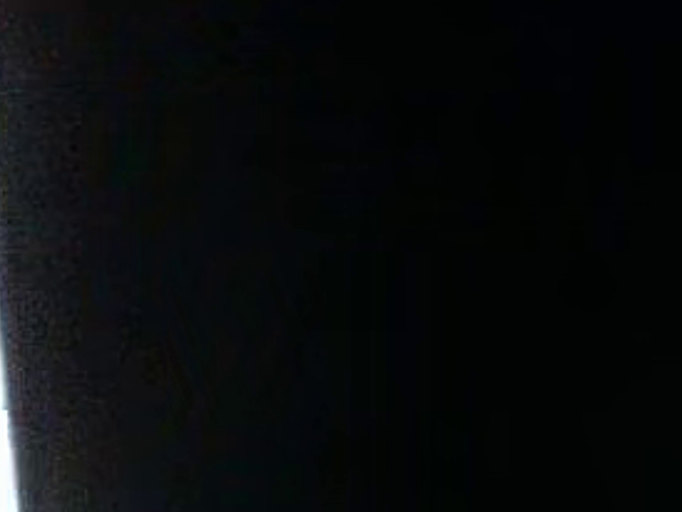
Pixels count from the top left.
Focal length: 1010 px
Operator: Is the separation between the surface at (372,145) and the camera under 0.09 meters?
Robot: yes
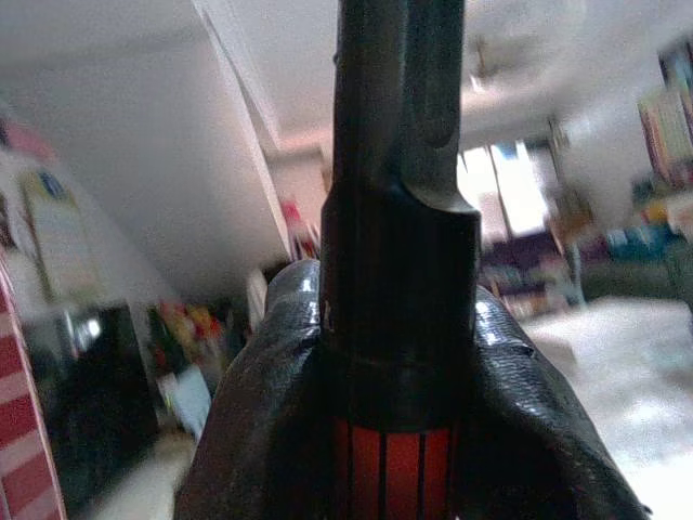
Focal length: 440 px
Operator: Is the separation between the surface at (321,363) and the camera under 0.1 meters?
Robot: yes
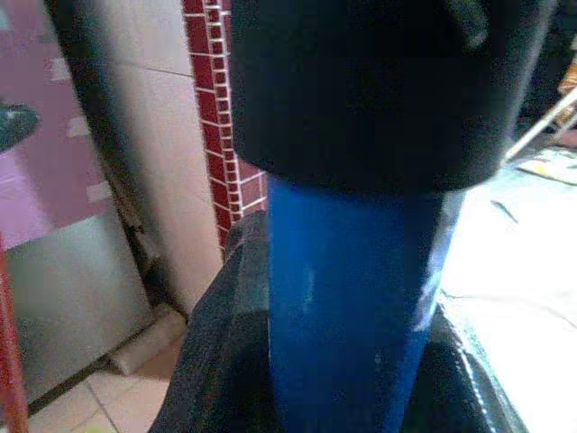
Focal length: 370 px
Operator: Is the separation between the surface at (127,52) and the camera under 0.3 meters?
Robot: no
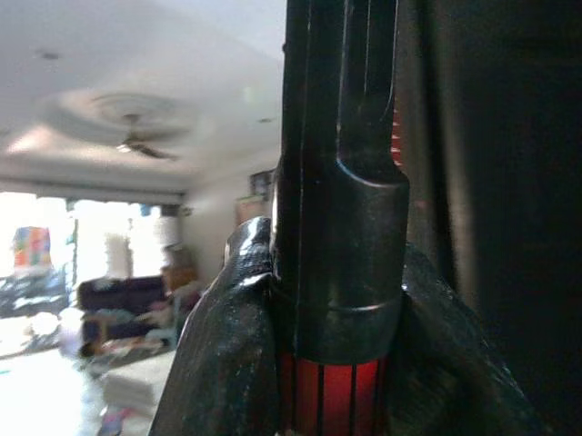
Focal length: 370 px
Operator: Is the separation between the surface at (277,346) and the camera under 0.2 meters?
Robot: yes
